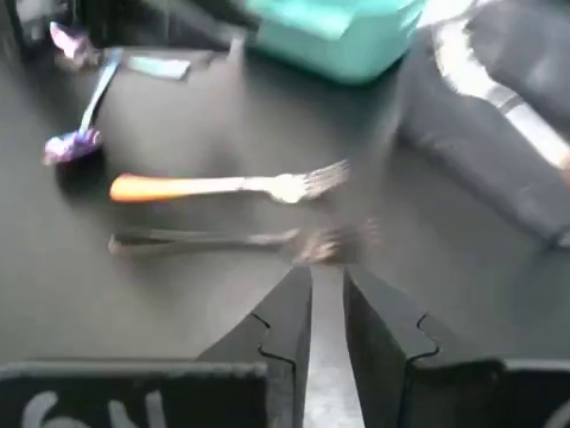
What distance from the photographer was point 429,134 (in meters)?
0.312

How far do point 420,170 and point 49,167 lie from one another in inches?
11.89

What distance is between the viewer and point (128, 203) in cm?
28.5

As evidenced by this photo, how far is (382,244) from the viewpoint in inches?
10.40

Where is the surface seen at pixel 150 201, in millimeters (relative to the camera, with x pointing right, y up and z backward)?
(-101, 9, -287)

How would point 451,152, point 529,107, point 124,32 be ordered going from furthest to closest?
point 529,107, point 451,152, point 124,32

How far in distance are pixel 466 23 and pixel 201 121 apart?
0.244 m

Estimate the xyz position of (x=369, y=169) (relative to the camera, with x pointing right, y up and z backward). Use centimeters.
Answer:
(6.9, 3.6, -31.4)

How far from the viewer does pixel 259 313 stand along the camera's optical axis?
0.246 feet

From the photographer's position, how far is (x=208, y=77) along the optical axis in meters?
0.406

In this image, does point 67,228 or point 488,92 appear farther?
point 488,92

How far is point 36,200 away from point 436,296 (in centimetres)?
29.1

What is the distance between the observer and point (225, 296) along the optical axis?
0.236 m

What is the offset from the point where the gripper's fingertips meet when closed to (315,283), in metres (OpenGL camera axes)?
(0.008, -0.025, -0.134)

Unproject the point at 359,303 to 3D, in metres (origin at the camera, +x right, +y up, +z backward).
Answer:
(0.016, -0.019, -0.082)

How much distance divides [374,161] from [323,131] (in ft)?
0.186

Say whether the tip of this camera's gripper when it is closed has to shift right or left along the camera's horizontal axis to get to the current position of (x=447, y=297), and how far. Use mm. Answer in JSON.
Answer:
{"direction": "right", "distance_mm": 89}

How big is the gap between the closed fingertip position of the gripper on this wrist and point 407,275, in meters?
0.156

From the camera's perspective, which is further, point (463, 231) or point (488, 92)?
point (488, 92)

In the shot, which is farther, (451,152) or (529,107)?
(529,107)

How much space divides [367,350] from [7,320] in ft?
0.764

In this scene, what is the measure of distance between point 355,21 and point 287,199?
17.0 cm

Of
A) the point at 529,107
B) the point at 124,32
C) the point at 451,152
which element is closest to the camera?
the point at 124,32

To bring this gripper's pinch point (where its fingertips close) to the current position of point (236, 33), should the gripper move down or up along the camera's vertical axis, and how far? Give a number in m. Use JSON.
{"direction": "up", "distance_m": 0.140}

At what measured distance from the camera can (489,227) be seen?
274mm

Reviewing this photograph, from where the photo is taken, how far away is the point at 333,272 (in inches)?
9.78

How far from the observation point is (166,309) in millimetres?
230
